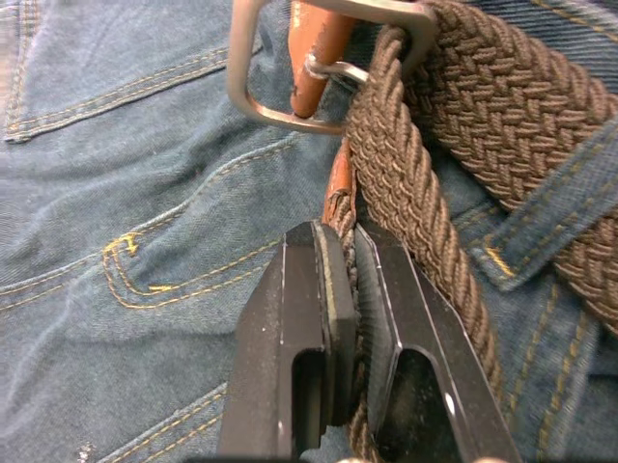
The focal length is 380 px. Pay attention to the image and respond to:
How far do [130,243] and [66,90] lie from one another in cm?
11.4

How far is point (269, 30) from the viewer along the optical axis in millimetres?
161

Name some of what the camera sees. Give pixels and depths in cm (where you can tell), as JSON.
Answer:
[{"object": "buckle", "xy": [289, 68]}, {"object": "braided belt", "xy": [483, 105], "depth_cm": 8.9}]

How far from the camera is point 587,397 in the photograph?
0.082 m

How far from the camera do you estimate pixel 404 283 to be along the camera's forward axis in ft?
0.218

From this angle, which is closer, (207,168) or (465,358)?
(465,358)

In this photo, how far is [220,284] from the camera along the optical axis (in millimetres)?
125

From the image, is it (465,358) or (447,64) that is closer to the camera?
(465,358)

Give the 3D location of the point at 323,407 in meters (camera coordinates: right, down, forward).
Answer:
(0.002, 0.029, 0.062)

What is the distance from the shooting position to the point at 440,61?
0.286 feet

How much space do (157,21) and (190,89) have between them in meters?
0.056

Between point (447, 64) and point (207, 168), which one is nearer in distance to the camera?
point (447, 64)

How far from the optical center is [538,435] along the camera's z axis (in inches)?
3.24

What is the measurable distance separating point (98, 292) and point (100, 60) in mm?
134

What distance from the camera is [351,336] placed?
6.3 centimetres

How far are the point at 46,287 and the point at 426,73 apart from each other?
0.167 metres

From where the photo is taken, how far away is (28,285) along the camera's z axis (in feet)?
0.530

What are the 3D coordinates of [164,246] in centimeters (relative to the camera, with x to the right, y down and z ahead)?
(-5.3, 0.6, 14.0)
